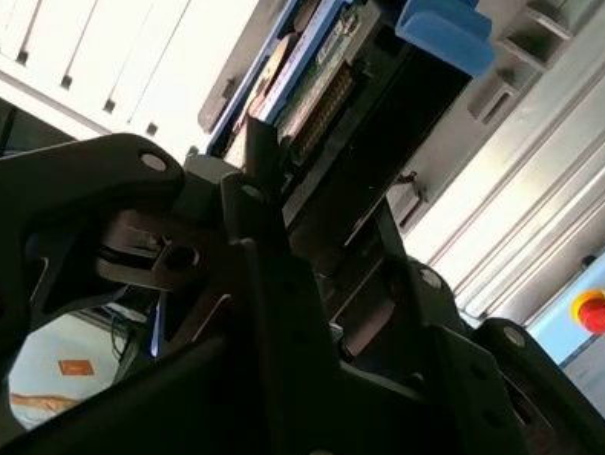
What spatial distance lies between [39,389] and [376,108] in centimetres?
169.5

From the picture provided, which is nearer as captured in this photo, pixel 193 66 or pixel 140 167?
pixel 140 167

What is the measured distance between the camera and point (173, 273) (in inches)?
4.39

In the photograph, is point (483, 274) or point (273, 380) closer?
point (273, 380)

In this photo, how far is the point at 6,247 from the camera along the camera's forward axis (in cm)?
7.7

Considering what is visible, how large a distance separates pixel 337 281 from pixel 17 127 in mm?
1409

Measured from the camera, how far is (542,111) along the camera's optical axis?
49.1 cm

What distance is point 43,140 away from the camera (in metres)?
1.372

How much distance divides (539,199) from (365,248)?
17.07 inches

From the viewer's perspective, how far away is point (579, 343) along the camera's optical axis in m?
0.555

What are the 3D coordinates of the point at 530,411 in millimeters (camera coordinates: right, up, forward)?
(41, -33, 111)

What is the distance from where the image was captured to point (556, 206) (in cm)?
53.3

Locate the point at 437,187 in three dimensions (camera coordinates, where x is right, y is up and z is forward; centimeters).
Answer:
(11.3, 3.3, 52.1)

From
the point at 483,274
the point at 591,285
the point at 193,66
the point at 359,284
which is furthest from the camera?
the point at 483,274

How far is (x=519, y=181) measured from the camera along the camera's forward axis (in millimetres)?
522

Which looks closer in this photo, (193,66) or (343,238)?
(343,238)

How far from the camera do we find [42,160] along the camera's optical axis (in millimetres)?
95

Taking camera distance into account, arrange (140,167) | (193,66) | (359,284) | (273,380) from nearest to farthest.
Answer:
(273,380) → (140,167) → (359,284) → (193,66)

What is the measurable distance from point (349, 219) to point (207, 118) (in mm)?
374

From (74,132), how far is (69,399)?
1.292 metres

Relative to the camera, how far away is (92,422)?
0.066 m

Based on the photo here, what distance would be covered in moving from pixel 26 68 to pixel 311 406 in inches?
19.36

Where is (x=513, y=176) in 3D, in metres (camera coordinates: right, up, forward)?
(0.176, 0.042, 0.521)
